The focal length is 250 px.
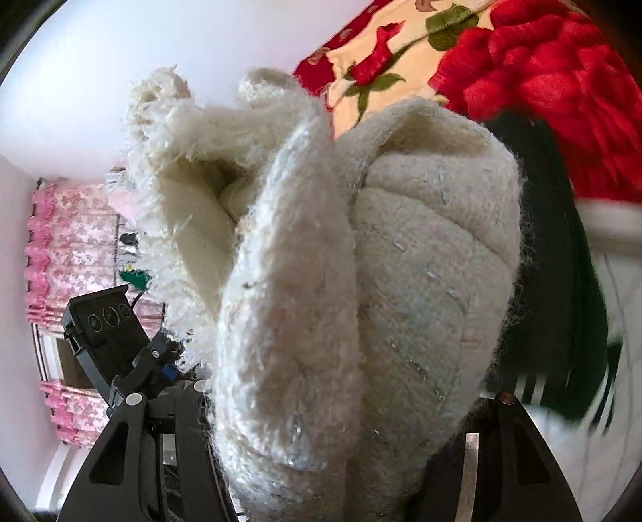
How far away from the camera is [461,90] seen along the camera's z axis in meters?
0.22

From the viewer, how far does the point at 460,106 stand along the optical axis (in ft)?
0.75

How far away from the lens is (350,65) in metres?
0.45

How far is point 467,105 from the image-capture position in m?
0.22

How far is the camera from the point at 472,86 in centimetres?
19.9

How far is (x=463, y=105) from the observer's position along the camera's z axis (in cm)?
22.3

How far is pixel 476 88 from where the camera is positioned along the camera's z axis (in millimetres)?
195
